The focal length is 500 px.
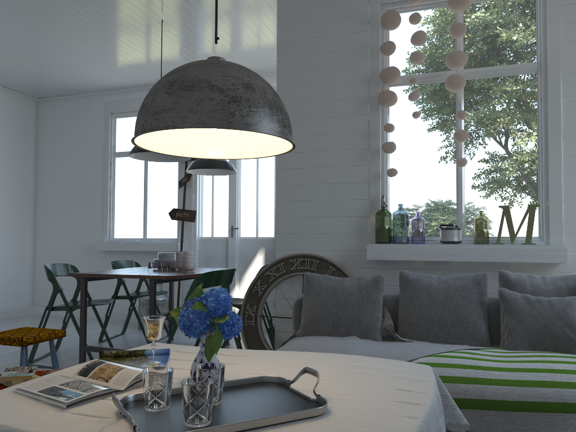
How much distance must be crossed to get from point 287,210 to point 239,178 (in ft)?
9.61

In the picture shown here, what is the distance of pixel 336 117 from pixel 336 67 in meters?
0.45

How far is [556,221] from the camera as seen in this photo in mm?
3825

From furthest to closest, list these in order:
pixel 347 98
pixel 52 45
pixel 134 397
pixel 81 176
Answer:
1. pixel 81 176
2. pixel 52 45
3. pixel 347 98
4. pixel 134 397

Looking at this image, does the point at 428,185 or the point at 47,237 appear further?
the point at 47,237

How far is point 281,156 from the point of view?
15.0ft

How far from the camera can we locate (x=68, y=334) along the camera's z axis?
21.5 feet

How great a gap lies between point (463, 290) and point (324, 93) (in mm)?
2095

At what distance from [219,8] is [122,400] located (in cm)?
462

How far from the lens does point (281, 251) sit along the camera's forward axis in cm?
455

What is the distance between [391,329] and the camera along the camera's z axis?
11.6ft

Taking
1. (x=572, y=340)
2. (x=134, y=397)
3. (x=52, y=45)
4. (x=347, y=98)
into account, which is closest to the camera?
(x=134, y=397)

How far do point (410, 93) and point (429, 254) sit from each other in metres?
1.33

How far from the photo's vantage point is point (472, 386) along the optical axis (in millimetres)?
2698

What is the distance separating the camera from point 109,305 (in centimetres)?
606

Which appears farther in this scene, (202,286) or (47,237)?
(47,237)

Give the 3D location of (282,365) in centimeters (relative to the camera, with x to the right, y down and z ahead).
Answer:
(-2, 59, 210)

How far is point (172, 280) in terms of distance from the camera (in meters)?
4.82

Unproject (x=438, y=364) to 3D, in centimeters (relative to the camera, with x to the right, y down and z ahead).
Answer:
(88, 81, 291)

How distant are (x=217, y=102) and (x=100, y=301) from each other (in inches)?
173

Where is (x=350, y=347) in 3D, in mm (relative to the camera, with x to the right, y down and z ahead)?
(410, 802, 3257)

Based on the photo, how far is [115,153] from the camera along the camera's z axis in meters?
8.08

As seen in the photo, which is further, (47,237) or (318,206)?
(47,237)
